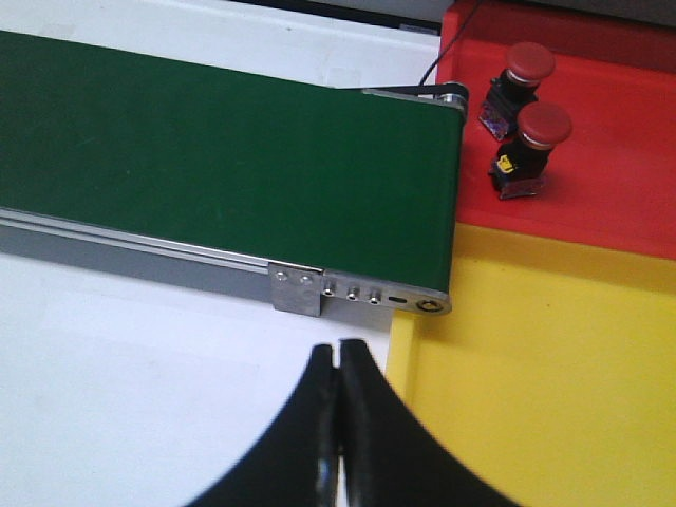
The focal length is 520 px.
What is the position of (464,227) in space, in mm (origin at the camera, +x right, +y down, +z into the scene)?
(95, -10, 383)

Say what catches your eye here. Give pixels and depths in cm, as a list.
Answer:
- yellow tray (540, 381): 35.6 cm
- red tray (613, 157): 45.8 cm

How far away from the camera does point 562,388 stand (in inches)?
13.95

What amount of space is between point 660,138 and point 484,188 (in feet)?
0.583

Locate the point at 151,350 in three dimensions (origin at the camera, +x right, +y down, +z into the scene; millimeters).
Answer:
(-125, 74, 357)

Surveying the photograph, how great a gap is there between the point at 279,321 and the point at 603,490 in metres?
0.232

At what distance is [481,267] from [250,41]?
30.9cm

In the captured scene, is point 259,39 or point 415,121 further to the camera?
point 259,39

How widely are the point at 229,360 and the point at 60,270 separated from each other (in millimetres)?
144

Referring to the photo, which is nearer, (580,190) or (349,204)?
(349,204)

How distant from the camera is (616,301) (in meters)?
0.388

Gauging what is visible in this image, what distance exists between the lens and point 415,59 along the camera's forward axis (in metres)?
0.509

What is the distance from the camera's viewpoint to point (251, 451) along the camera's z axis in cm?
7.3

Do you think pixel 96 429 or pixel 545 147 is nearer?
pixel 96 429

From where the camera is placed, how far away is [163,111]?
1.208ft

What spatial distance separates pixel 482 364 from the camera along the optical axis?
36.0 centimetres

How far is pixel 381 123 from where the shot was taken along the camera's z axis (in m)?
0.373

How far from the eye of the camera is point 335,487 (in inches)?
2.74
